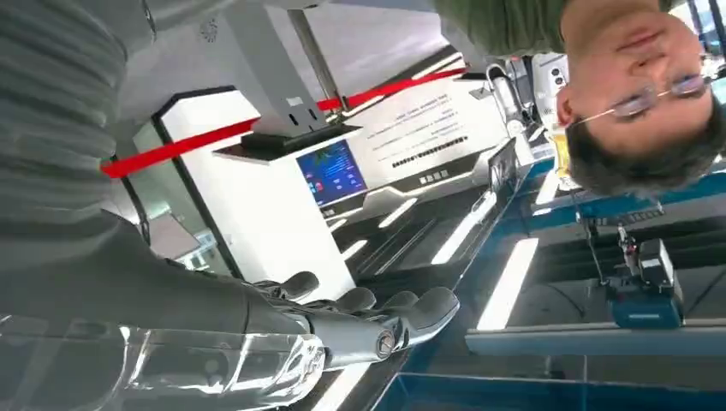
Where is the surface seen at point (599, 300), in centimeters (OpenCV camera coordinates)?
(178.5, 70.2, 278.3)

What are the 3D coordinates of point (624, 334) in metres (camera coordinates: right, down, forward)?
(1.427, 0.691, 2.009)

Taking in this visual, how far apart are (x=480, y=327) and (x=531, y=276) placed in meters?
0.988

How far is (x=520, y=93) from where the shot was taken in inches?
74.70

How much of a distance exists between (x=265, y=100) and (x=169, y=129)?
2.584 meters

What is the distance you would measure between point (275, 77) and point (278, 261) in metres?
2.610

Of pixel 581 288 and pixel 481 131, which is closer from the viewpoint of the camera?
pixel 581 288

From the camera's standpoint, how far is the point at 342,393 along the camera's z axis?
108.15 inches

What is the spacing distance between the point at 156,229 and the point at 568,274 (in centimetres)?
313.3

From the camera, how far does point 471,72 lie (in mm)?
3225

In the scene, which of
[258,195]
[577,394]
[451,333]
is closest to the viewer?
[577,394]

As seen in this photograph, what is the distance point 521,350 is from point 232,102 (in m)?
3.215

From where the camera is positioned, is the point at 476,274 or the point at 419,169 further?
the point at 419,169

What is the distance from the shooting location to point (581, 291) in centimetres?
293.9

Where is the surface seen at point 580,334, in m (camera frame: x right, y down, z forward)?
(1.265, 0.736, 2.145)

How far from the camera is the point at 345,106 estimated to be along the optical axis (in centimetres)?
187.8

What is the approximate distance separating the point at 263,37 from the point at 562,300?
9.319 ft

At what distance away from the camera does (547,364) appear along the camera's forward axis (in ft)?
7.561

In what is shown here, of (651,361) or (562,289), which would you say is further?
(562,289)

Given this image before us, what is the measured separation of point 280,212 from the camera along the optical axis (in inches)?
149.24

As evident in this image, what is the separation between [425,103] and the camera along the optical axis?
20.312ft

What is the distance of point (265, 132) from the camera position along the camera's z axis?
1.346 meters

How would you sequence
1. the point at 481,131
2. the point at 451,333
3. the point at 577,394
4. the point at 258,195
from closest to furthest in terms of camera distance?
the point at 577,394 → the point at 451,333 → the point at 258,195 → the point at 481,131
